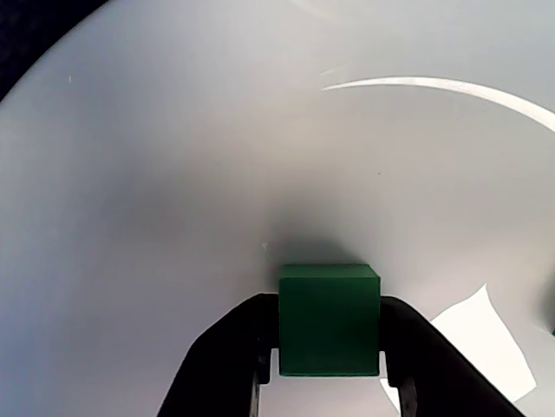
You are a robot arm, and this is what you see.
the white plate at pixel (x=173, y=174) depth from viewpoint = 10.6 centimeters
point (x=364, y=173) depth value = 10.9 centimeters
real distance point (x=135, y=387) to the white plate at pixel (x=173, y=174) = 5.5 centimeters
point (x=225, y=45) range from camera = 9.9 centimeters
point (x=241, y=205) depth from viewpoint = 10.8 centimeters
